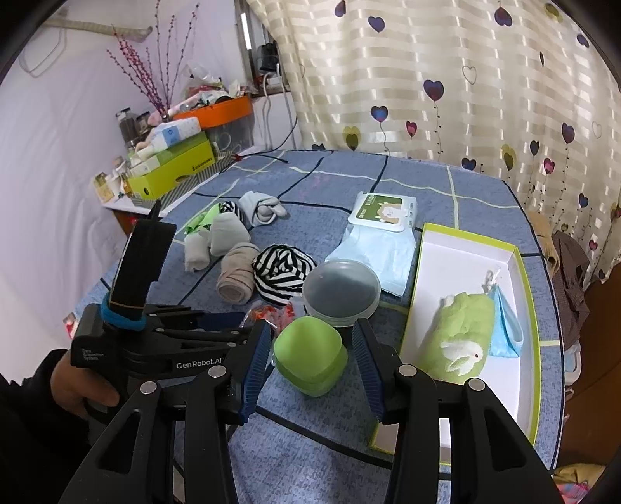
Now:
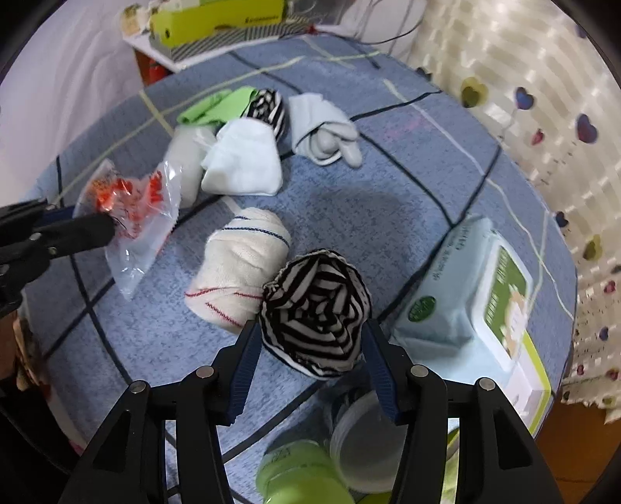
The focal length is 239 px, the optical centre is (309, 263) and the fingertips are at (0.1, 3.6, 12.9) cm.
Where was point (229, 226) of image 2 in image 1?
[227, 253]
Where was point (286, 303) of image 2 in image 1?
[265, 270]
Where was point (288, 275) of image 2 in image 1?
[261, 257]
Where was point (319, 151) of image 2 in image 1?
[263, 217]
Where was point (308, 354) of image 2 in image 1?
[281, 282]
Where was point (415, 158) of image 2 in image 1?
[321, 197]
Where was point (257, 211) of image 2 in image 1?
[240, 243]
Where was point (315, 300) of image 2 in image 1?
[278, 264]
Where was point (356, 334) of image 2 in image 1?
[306, 271]
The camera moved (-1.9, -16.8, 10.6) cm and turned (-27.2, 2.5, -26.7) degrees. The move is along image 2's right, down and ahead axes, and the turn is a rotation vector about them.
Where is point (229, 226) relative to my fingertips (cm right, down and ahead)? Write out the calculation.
Match in image 1: (227, 253)
Lens distortion: small
Without the rotation = (227, 253) rotated by (27.2, -2.5, 26.7) degrees = (244, 80)
Parallax in y = 80 - 226 = -146 px
Pixels from centre = 80 - 263 = -183 px
Depth = (focal length * move down - pixels from centre * move ahead) / parallax = (239 * (-16.8) - (-183) * 10.6) / (-146) = (-4015.2 - (-1939.8)) / (-146) = -2075.4 / (-146) = 14.2 cm
Right of the camera ≈ -5.0 cm
Down from the camera ≈ -2.3 cm
From the fingertips = (right, down, depth) - fingertips = (-5.0, -2.3, 14.2) - (0.1, 3.6, 12.9) = (-5.1, -5.9, 1.3) cm
Would the fingertips close on that exact spot? no
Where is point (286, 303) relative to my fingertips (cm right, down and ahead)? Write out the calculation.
Match in image 1: (265, 270)
Lens distortion: small
Without the rotation = (265, 270) rotated by (27.2, -2.5, 26.7) degrees = (279, 125)
Parallax in y = 125 - 303 = -178 px
Pixels from centre = 125 - 263 = -138 px
Depth = (focal length * move down - pixels from centre * move ahead) / parallax = (239 * (-16.8) - (-138) * 10.6) / (-178) = (-4015.2 - (-1462.8)) / (-178) = -2552.4 / (-178) = 14.3 cm
Right of the camera = (x - centre x) * depth / focal length = (286 - 309) * 14.3 / 239 = -1.4 cm
Down from the camera = (y - centre y) * depth / focal length = (303 - 263) * 14.3 / 239 = 2.4 cm
From the fingertips = (right, down, depth) - fingertips = (-1.4, 2.4, 14.3) - (0.1, 3.6, 12.9) = (-1.5, -1.2, 1.4) cm
Would the fingertips close on that exact spot? no
